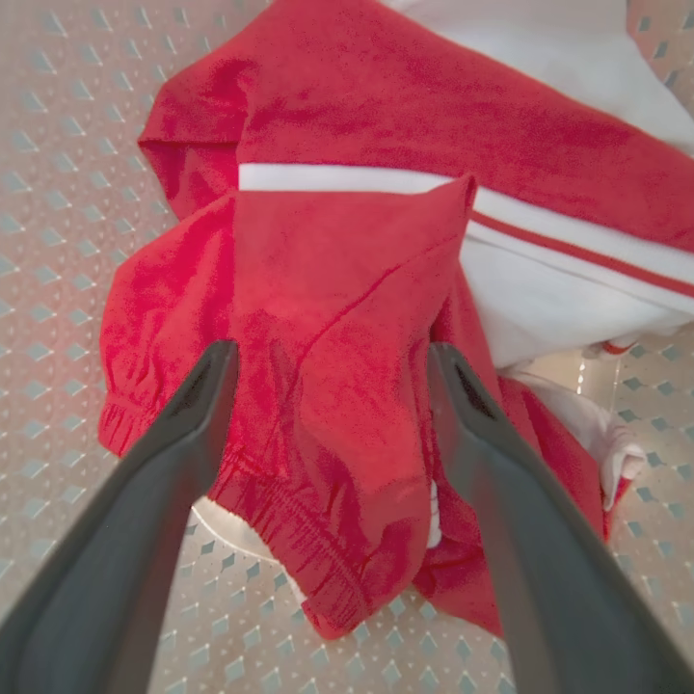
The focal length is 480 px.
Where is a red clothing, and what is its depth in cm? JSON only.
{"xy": [377, 115], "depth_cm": 15.1}
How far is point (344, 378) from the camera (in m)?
0.130
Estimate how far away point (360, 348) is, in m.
0.130
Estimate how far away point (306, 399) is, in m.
0.133
